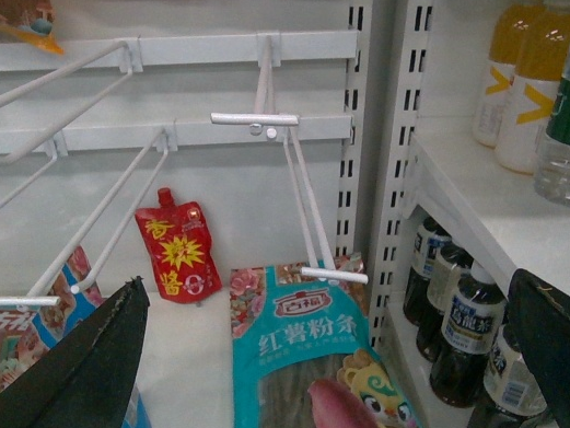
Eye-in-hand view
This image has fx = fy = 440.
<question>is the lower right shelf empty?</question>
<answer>no, it holds dark bottles</answer>
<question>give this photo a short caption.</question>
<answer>store shelves with packaged food and bottles</answer>
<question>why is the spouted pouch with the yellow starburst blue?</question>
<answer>it isn't blue, that pouch is red.</answer>
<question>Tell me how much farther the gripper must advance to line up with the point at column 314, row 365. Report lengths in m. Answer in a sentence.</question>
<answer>The fingertips would draw level with the point at column 314, row 365 after a forward move of 0.262 m.</answer>
